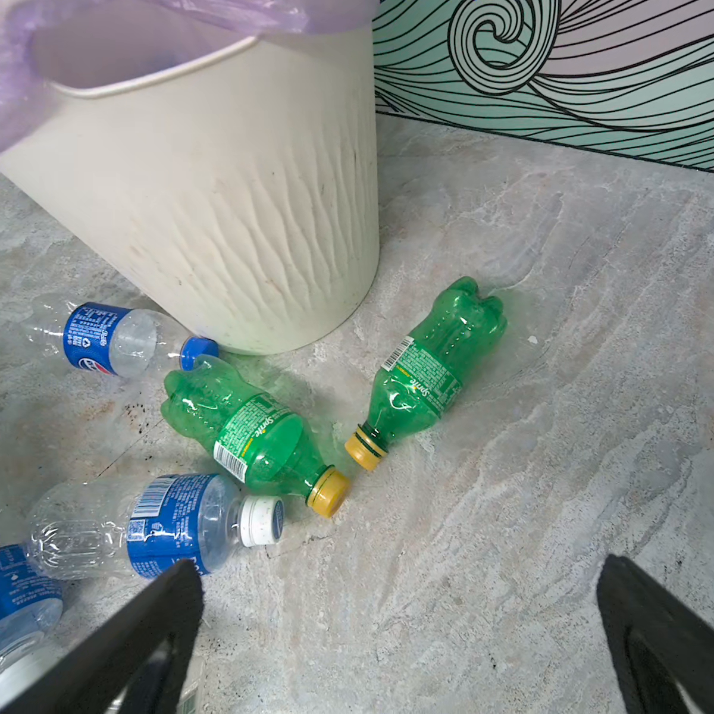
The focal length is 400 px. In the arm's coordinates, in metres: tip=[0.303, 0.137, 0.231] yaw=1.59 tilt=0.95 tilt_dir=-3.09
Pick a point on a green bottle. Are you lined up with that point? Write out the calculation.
Green bottle: pixel (428, 364)
Going straight down, the gripper lands at: (404, 578)
Gap right in the picture ~ 0.020 m
Gap up in the picture ~ 0.131 m
Picture right, in the arm's axes = (cos(yaw), sin(yaw)) = (cos(1.59), sin(1.59)) = (-0.019, 1.000)
Picture up, in the arm's axes = (-sin(yaw), cos(yaw)) = (-1.000, -0.019)
Move = gap right * picture right + gap up * picture up = 0.020 * (-0.019, 1.000) + 0.131 * (-1.000, -0.019) = (-0.131, 0.018) m
Goal = tip + move = (0.303, 0.137) + (-0.131, 0.018) = (0.172, 0.155) m
Distance to move = sqrt((-0.131)**2 + 0.018**2) = 0.132 m
Lined up (within 0.02 m)? 0.132 >= 0.02, so no
